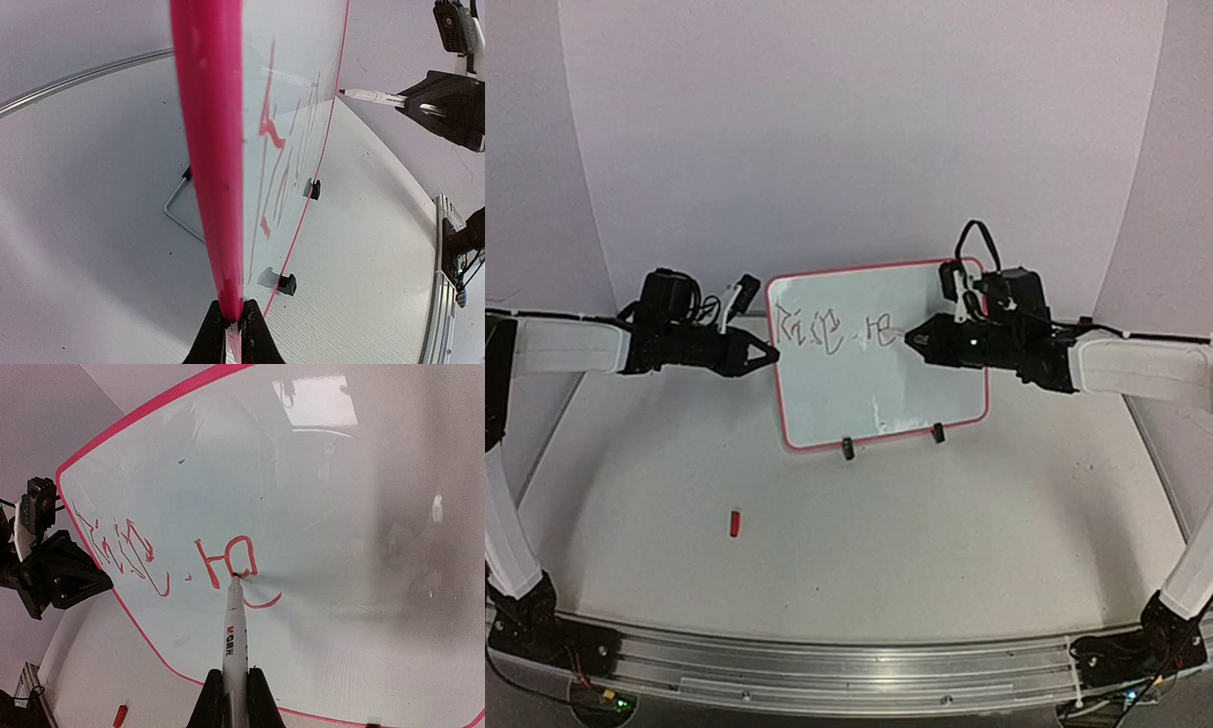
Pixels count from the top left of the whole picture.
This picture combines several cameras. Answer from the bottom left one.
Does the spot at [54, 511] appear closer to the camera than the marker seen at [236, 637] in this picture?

No.

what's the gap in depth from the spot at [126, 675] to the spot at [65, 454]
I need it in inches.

6.4

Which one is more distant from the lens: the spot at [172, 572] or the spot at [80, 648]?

spot at [80, 648]

